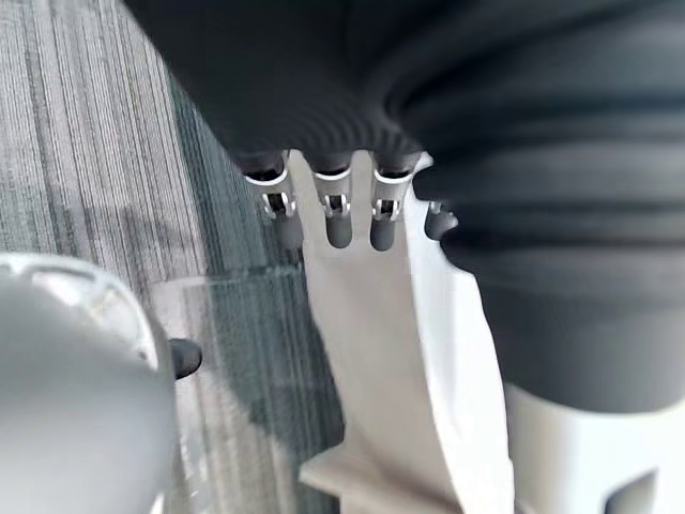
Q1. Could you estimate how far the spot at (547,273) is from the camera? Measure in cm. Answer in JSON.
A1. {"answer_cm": 5.6}

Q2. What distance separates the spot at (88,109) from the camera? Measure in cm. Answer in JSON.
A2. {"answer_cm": 46.0}

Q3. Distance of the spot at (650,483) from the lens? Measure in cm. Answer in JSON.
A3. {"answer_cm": 7.0}

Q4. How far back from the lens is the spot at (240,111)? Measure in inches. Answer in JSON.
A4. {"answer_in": 3.0}

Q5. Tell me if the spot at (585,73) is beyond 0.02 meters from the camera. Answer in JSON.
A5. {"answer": true}

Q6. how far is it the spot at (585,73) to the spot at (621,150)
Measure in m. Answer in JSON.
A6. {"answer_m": 0.012}

